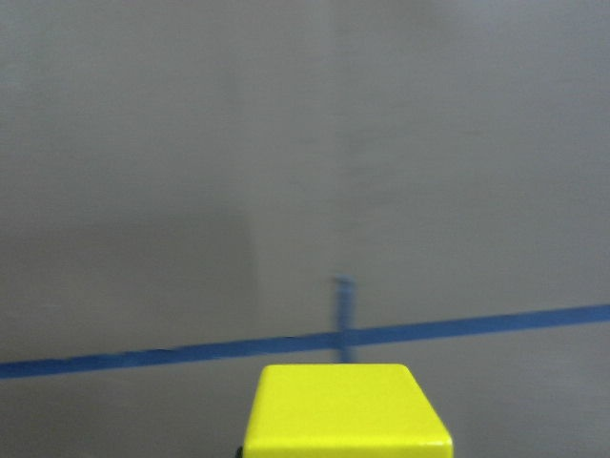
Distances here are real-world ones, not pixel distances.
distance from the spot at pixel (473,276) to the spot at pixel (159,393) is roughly 19.0 cm
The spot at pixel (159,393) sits 25.4 cm from the camera.
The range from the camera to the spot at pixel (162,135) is 25.1 cm.
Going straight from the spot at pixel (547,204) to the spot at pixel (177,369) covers 22.8 cm.
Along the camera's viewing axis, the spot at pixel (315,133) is 24.8 cm out.
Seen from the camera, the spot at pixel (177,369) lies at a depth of 25.4 cm.
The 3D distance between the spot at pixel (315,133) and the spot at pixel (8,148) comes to 17.7 cm.
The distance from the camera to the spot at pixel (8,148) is 25.4 cm.
